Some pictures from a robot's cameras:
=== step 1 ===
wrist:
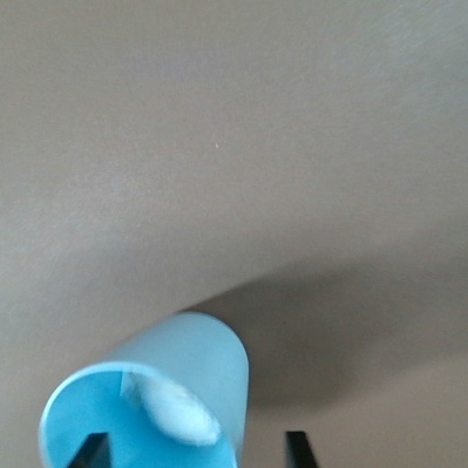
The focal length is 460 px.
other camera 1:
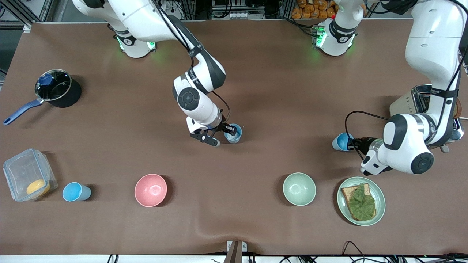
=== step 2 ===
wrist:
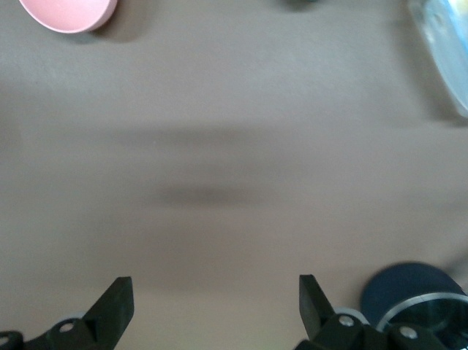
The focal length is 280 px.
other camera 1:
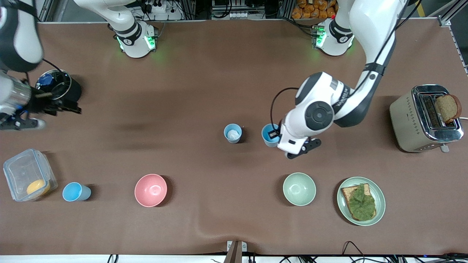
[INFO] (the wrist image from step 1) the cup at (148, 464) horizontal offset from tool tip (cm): left: 2.3
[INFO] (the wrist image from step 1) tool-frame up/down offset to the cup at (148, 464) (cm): down: 2.2
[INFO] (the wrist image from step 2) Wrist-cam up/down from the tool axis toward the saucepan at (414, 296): down
